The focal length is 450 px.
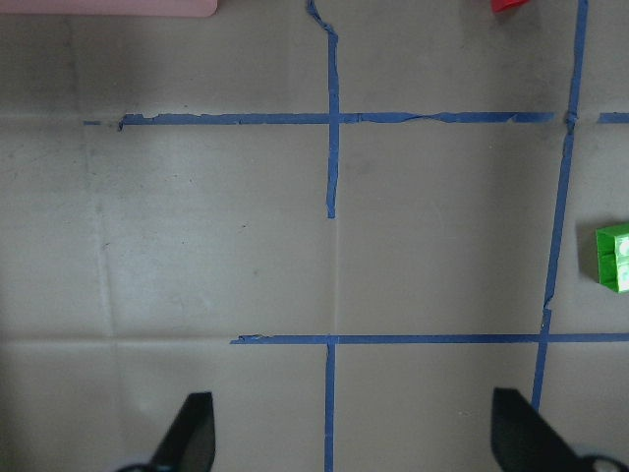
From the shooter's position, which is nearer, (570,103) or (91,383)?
(570,103)

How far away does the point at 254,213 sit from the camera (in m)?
0.48

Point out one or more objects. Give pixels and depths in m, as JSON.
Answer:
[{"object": "green brick", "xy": [613, 258], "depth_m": 0.462}]

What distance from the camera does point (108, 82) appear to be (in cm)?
44.5

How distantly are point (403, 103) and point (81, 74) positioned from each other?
0.32 metres

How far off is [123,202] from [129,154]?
50 mm

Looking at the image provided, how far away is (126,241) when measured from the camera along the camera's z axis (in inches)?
18.96

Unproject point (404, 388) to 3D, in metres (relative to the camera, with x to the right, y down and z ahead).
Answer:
(0.097, 0.180, 0.524)

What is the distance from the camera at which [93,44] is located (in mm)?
436

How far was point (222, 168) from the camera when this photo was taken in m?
0.47

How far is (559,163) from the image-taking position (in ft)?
1.53

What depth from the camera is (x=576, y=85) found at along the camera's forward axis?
449mm

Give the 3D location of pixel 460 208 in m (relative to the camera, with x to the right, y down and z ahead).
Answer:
(0.147, -0.025, 0.477)

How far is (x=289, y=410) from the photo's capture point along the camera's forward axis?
0.53 m

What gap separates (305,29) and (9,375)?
1.639 ft

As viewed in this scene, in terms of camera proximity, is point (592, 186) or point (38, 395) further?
point (38, 395)

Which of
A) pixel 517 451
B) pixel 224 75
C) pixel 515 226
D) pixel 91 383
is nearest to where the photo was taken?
pixel 517 451

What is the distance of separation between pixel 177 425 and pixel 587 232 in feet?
1.60
